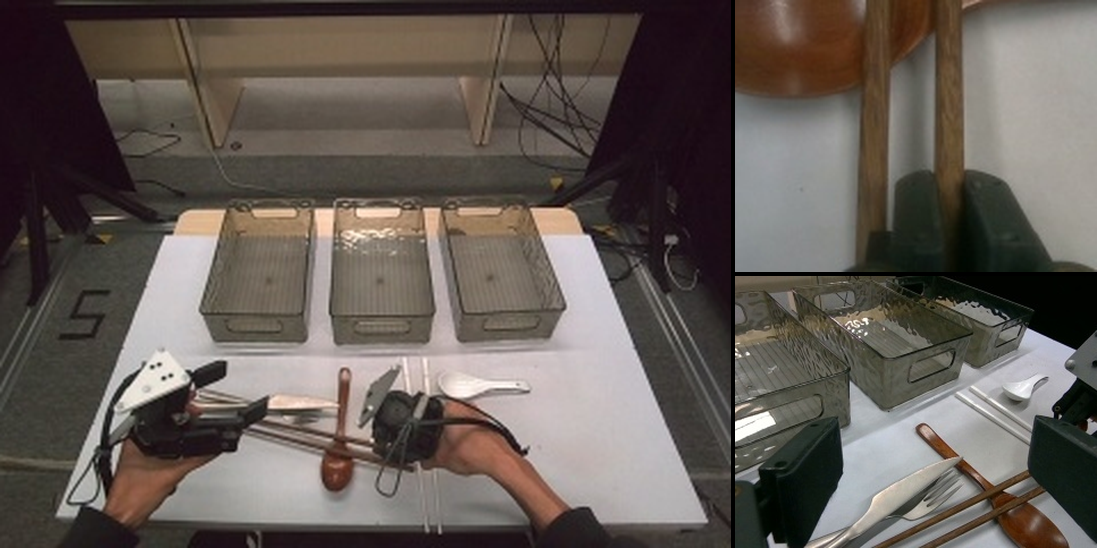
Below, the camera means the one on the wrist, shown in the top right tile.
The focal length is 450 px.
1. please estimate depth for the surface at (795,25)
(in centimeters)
Looks like 11 cm.
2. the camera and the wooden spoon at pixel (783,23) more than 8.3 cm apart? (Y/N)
Y.
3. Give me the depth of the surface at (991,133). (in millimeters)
I'd estimate 125 mm.
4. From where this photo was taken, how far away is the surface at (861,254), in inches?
4 in or so.
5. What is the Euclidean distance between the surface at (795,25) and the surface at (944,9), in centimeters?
That's roughly 4 cm.
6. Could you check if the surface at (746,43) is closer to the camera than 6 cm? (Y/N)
N.
